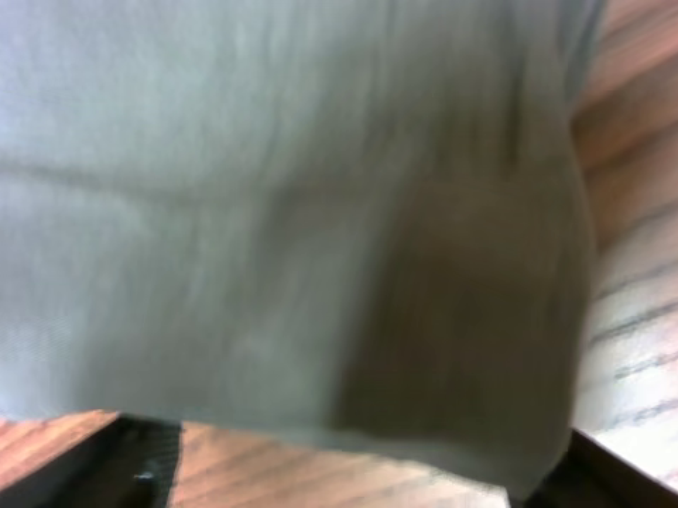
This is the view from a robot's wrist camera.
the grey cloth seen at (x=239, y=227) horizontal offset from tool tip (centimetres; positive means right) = -2.0
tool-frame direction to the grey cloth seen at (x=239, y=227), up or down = up
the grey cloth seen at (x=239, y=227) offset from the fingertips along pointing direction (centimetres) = 1.7
